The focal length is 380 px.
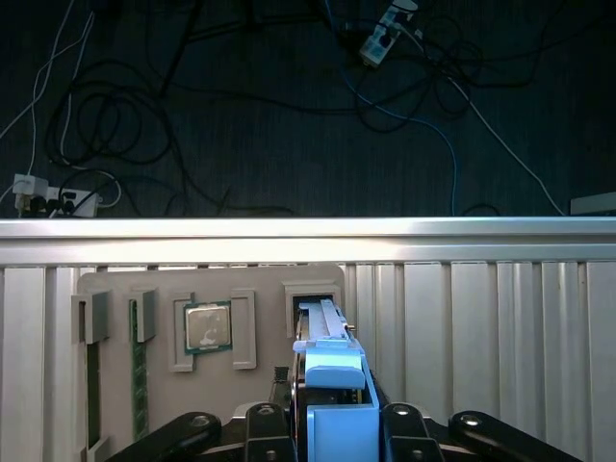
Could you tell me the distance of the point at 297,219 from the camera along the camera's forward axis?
1.017 ft

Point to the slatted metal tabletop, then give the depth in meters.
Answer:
[481,337], 0.313 meters

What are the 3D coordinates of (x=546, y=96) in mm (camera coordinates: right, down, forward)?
(741, -434, 1173)

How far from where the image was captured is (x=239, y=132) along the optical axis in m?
1.13

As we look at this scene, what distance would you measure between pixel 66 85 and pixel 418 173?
1.08 meters

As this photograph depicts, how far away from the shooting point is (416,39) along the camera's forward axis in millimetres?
1161

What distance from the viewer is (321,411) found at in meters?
0.11

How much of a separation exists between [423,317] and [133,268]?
0.24 m

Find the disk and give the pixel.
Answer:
[323, 332]

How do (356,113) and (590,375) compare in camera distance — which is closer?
(590,375)

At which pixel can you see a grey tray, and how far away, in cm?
(260, 289), 29.6 cm

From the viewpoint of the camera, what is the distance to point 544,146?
1170 millimetres

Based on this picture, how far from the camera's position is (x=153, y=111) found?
1.12 meters

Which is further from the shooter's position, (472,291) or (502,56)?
(502,56)

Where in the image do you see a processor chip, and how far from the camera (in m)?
[207,327], 0.286 m

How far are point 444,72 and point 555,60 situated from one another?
0.36 metres

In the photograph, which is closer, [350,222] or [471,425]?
[471,425]

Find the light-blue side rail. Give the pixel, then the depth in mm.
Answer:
[339, 409], 110 mm

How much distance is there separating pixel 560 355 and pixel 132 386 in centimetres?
33.9

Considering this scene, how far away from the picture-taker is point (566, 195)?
1.17 meters

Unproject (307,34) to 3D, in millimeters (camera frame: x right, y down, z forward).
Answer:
(-2, -611, 1146)

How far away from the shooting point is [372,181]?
1145mm
